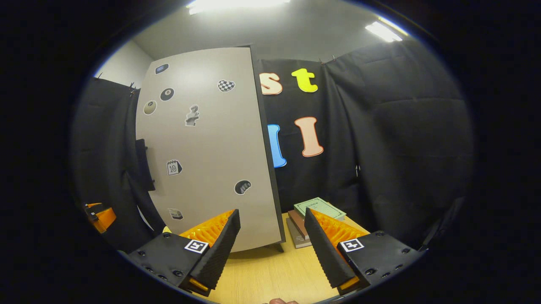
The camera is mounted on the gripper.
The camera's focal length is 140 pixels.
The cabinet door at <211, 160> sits 28.6 centimetres from the camera.
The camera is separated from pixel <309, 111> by 87.9 centimetres.
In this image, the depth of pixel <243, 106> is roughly 31.1 centimetres.
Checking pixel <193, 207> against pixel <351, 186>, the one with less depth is pixel <193, 207>.
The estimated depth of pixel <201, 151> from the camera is 27.5 centimetres.
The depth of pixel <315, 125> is 88.4 centimetres.
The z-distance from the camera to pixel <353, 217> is 79.3 centimetres.
